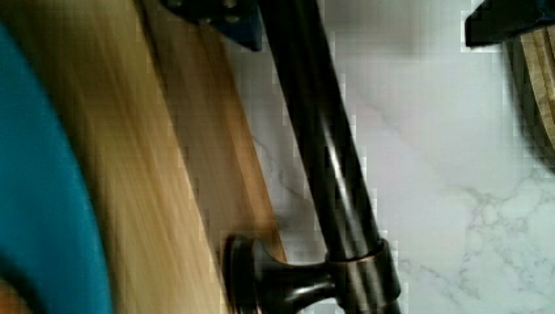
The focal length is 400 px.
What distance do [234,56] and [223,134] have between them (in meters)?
0.06

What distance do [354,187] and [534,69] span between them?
0.13m

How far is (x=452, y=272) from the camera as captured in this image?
239 mm

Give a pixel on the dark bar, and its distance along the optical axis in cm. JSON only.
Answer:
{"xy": [320, 151], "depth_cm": 14.9}

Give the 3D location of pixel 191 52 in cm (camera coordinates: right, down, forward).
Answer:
(-4.0, -4.3, 17.6)

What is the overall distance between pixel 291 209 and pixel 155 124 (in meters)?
0.14

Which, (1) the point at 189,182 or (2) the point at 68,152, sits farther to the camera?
(1) the point at 189,182

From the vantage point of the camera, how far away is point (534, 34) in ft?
0.68

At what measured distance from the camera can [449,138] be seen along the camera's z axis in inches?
9.09

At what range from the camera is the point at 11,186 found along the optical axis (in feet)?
0.33

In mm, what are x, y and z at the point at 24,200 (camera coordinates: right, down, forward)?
(-65, 12, 101)

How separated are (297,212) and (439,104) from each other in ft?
0.34

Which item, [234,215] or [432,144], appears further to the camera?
[432,144]

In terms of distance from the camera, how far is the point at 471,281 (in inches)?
9.39

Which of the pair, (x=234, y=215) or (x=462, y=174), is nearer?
(x=234, y=215)

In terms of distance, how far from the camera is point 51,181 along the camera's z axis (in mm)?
92

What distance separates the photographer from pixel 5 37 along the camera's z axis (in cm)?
8.7

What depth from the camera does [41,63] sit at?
108mm
